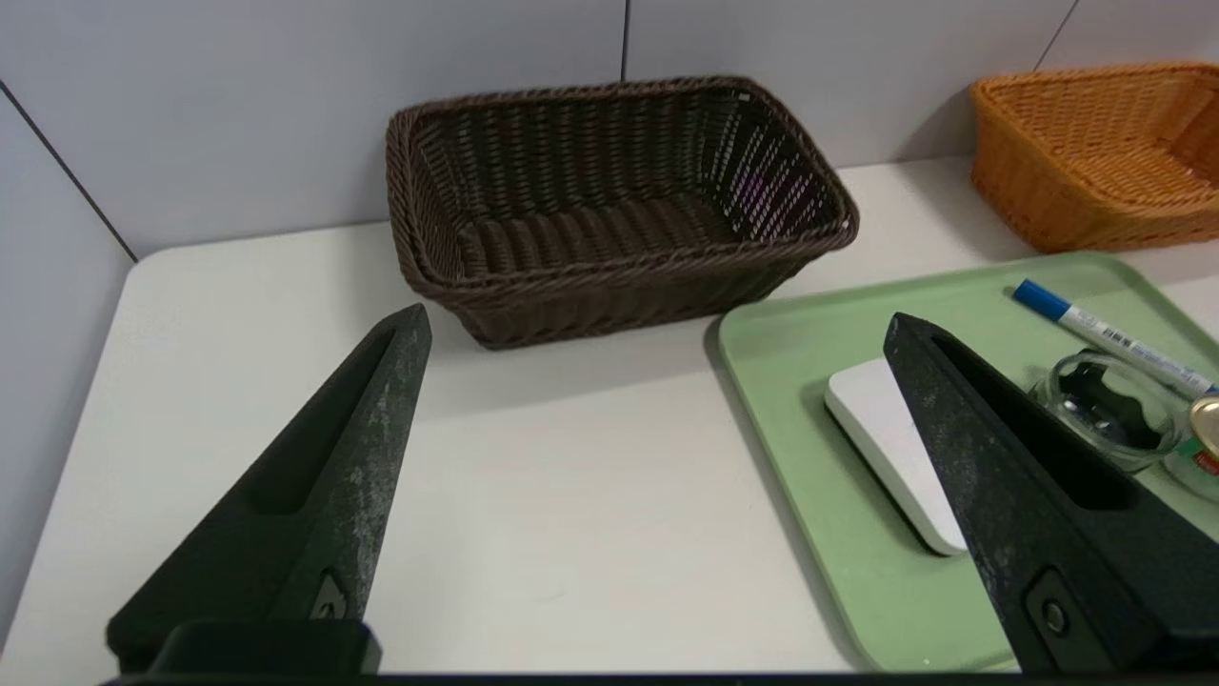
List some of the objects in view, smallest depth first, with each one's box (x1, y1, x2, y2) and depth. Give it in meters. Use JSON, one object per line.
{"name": "green tray", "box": [719, 253, 1219, 671], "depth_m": 0.341}
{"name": "small glass jar", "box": [1165, 396, 1219, 502], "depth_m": 0.394}
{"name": "small glass jar", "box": [1030, 352, 1184, 473], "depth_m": 0.400}
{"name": "blue and white marker", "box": [1013, 279, 1219, 400], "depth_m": 0.437}
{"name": "dark brown wicker basket", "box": [387, 76, 858, 348], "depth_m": 0.520}
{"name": "orange wicker basket", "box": [970, 63, 1219, 252], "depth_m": 0.632}

